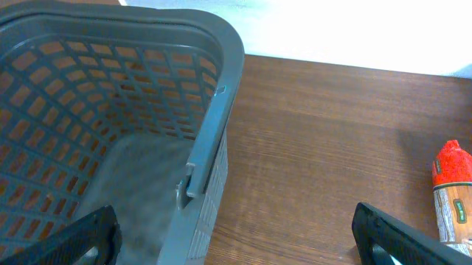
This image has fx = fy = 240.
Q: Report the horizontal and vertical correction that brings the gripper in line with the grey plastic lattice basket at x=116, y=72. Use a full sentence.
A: Lining up the fingers on the grey plastic lattice basket at x=116, y=72 means moving them 16.0 cm to the left and 0.5 cm up.
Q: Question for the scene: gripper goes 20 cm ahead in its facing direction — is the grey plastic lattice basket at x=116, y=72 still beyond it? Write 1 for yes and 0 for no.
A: 1
